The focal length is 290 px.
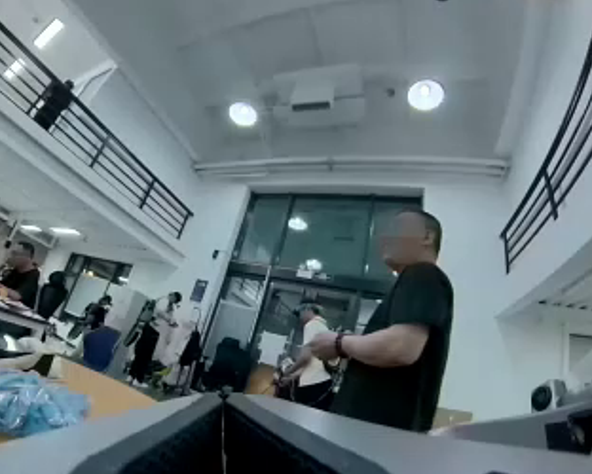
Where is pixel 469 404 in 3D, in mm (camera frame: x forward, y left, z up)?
(3575, -2566, -2267)

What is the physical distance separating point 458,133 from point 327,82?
2.743 m

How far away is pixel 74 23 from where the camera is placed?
3.485 m

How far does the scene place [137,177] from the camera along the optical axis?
479.3cm

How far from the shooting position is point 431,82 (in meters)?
3.914

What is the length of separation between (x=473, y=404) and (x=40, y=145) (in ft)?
22.447

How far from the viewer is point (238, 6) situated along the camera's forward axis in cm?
370.9

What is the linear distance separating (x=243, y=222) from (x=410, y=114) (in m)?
3.928

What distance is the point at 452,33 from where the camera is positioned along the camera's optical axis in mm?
3802

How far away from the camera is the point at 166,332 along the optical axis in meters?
4.299

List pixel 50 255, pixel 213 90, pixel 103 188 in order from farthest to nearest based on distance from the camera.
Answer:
1. pixel 50 255
2. pixel 213 90
3. pixel 103 188

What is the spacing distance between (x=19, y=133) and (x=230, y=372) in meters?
4.987

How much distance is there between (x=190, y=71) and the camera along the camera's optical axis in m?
4.703

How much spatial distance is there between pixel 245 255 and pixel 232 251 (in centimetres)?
28.6

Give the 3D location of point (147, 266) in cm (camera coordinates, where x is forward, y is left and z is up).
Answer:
(588.3, 335.9, -65.6)

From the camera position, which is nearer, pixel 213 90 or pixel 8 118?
pixel 8 118

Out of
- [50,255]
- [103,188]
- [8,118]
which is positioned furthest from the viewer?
[50,255]

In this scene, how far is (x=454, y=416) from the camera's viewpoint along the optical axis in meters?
3.476

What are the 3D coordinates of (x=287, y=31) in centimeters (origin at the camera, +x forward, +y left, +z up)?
(408.3, -1.1, 323.8)

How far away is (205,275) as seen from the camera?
5.484m

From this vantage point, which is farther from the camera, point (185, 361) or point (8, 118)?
point (185, 361)

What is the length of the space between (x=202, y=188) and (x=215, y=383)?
4.386 meters
